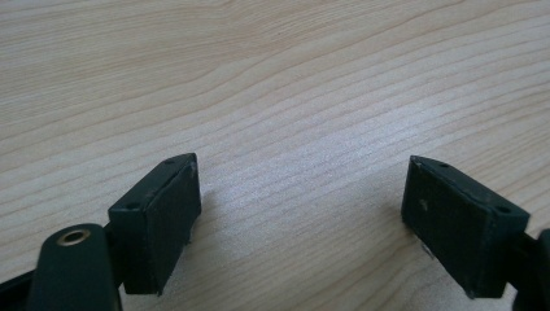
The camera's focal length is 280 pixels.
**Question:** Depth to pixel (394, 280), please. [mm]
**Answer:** 100 millimetres

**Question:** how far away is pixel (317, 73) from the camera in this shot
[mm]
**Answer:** 142 millimetres

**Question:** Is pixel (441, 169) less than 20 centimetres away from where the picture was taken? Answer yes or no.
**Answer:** Yes

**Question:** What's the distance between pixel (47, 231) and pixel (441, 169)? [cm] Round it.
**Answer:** 14 centimetres

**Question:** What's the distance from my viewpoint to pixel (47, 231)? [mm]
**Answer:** 106 millimetres

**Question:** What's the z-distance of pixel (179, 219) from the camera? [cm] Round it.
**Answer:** 8 centimetres

